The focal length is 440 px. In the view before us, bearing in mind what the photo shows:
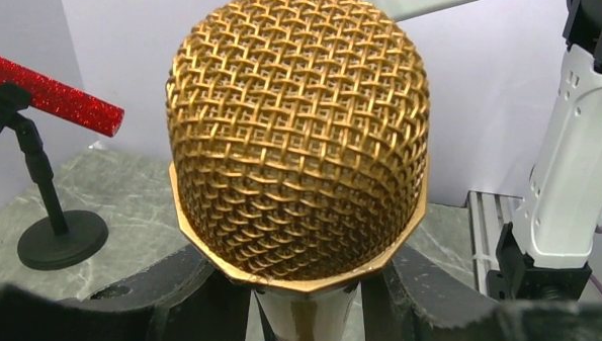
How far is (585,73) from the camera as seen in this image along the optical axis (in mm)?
301

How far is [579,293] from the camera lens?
395 mm

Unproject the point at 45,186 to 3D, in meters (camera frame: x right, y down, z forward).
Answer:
(-0.323, 0.020, 0.571)

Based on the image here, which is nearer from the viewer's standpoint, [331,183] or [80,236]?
[331,183]

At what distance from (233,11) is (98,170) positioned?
2.575 ft

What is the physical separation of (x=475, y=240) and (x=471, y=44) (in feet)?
0.938

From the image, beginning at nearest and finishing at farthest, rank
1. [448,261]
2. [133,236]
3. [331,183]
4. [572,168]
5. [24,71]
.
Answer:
[331,183]
[572,168]
[24,71]
[448,261]
[133,236]

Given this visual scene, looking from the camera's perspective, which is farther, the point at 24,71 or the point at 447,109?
the point at 447,109

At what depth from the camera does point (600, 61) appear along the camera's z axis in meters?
0.280

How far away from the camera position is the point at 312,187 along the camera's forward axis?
6.7cm

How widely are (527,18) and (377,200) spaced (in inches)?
24.30

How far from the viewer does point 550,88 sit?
24.06 inches

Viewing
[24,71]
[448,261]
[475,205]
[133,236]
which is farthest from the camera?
[475,205]

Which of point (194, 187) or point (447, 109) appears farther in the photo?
point (447, 109)

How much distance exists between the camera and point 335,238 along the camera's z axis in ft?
0.236

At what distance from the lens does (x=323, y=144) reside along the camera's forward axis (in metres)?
0.066

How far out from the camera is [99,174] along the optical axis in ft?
2.520

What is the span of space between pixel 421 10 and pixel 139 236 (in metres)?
0.516

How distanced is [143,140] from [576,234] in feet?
2.423

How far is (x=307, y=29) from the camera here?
7.1 centimetres

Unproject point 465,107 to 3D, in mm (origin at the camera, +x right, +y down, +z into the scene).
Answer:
(255, -97, 658)

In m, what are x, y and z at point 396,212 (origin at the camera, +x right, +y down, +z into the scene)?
(0.017, 0.008, 0.077)
